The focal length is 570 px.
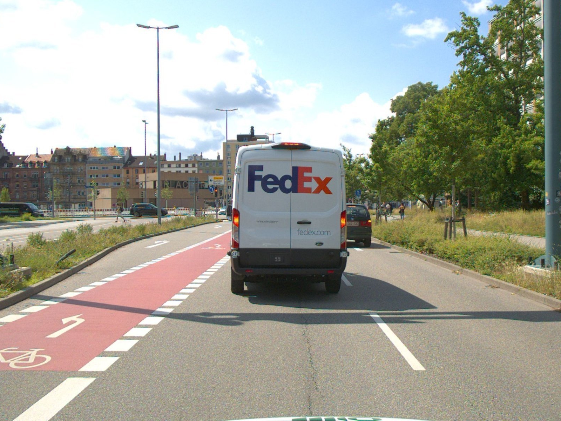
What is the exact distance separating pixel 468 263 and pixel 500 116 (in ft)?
93.9

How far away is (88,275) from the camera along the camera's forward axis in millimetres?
12498

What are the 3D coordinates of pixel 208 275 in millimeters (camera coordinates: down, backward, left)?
(1393, -12810, 1603)

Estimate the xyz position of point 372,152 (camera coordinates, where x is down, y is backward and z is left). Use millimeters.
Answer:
(-3068, -31162, -5074)

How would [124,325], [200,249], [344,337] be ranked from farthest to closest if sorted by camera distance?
[200,249] > [124,325] > [344,337]

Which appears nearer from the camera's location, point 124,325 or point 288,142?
point 124,325

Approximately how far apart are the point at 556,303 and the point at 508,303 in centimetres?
73

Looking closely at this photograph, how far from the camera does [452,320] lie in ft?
25.6

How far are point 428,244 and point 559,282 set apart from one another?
9.42 metres

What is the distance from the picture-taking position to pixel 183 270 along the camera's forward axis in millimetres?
13885

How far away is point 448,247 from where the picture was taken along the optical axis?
52.1 ft

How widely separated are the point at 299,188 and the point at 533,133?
3029 cm

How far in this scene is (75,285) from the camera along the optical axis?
1105cm

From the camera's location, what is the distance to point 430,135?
57.9 ft

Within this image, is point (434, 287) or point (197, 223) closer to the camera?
point (434, 287)

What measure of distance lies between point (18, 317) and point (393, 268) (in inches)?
372

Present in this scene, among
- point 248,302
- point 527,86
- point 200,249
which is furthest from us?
point 527,86

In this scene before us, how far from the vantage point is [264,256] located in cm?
916

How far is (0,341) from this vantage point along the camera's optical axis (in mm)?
6418

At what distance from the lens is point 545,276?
991 centimetres

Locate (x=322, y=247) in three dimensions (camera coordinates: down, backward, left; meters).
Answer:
(0.58, -9.18, -0.68)

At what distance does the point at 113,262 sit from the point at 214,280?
4436 mm
